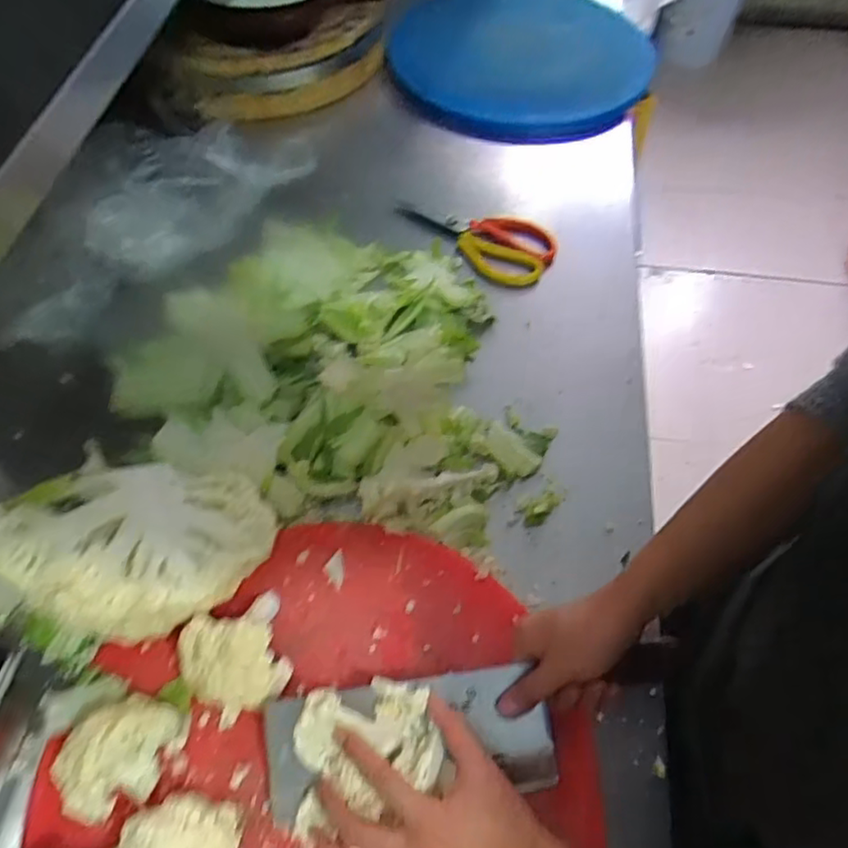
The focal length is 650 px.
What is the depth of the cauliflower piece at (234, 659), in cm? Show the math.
Edge pixels: (190, 693), (288, 660)
Real size ≈ 7.8 cm
Size in the image = √((288 - 190)² + (693 - 660)²) = 103 px
Distance from the camera = focal length × real size / size in the image = 650 × 7.8 / 103 = 49.2 cm
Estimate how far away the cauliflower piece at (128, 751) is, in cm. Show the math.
Edge pixels: (153, 699), (72, 819)
Real size ≈ 10.4 cm
Size in the image = √((153 - 72)² + (819 - 699)²) = 145 px
Distance from the camera = focal length × real size / size in the image = 650 × 10.4 / 145 = 46.6 cm
